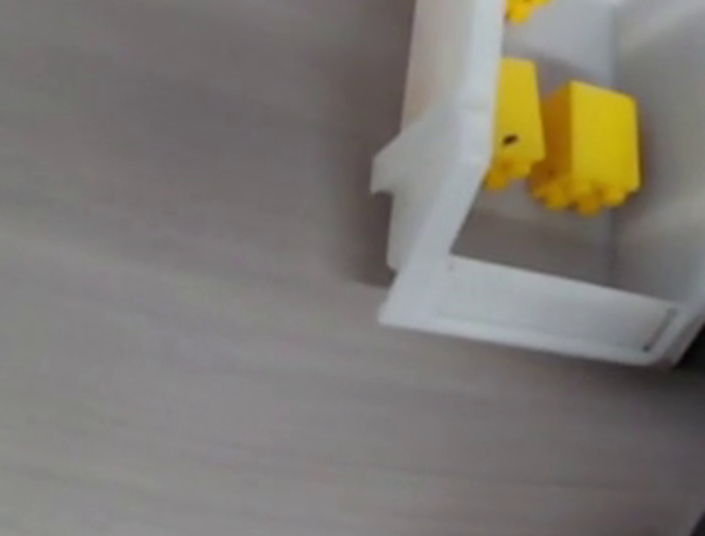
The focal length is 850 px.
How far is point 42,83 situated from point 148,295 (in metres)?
0.082

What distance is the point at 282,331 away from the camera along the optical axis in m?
0.284

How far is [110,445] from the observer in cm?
25.6

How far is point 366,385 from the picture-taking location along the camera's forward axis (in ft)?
0.956

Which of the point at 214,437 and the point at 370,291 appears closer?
the point at 214,437

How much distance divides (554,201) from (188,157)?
0.140 m

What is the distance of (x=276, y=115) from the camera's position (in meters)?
0.300

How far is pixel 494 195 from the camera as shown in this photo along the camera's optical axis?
323 mm

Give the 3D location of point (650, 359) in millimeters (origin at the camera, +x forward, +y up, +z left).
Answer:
(297, -35, -110)

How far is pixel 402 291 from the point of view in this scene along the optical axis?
0.854 ft

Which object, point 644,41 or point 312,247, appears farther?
point 644,41

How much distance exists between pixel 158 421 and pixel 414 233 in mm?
102

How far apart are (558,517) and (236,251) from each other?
156 millimetres

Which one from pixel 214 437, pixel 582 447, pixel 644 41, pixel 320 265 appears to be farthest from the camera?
pixel 644 41

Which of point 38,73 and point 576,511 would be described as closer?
point 38,73

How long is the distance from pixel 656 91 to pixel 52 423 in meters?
0.266

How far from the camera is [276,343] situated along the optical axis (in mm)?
283

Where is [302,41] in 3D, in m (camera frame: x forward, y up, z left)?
(0.309, 0.085, 0.020)

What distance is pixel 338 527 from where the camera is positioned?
0.276m

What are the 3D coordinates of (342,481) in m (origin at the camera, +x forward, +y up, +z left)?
(0.281, -0.072, 0.005)

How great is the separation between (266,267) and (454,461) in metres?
0.096

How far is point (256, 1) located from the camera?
12.04 inches

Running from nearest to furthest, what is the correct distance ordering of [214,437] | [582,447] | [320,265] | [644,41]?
[214,437], [320,265], [582,447], [644,41]
